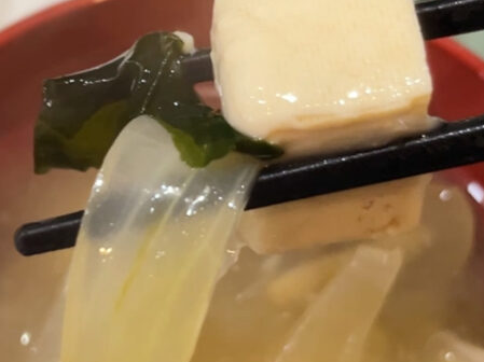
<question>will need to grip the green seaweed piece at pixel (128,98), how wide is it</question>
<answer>11 mm</answer>
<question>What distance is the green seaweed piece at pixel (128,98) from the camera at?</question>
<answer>121 mm</answer>
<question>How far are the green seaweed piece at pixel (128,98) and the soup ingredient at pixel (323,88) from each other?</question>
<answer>21 mm</answer>
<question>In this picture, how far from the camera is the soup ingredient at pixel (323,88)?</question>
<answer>108 mm</answer>
